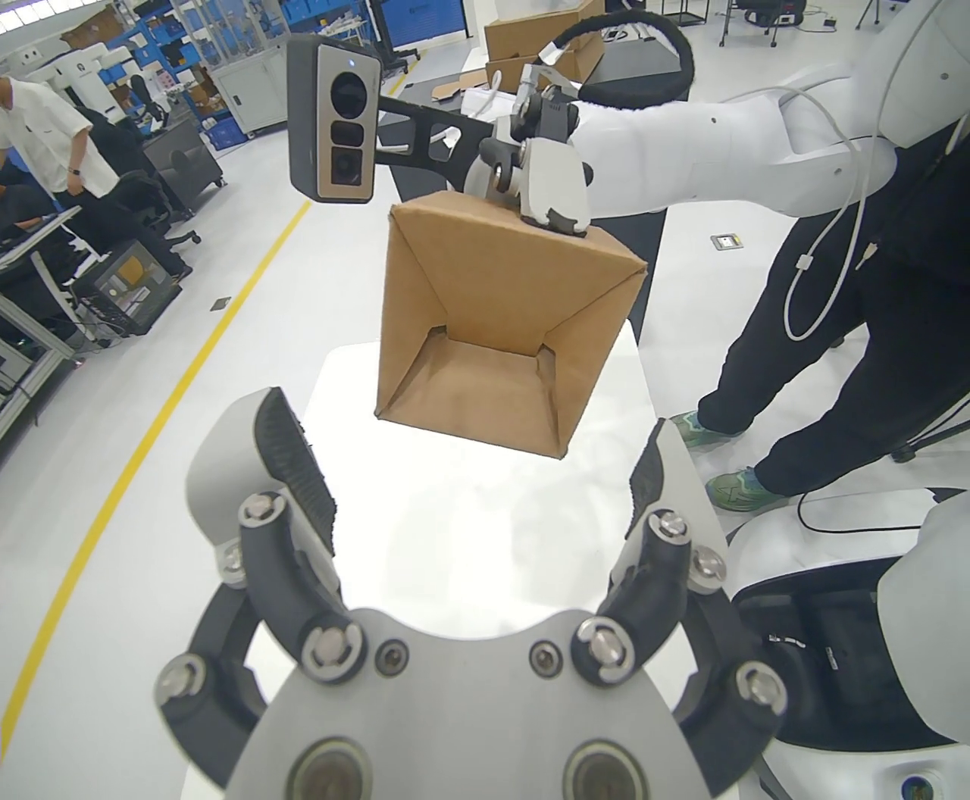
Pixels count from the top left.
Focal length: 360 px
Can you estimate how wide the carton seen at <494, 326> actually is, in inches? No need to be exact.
3 inches or so.
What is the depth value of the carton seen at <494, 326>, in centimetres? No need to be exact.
I'd estimate 14 centimetres.
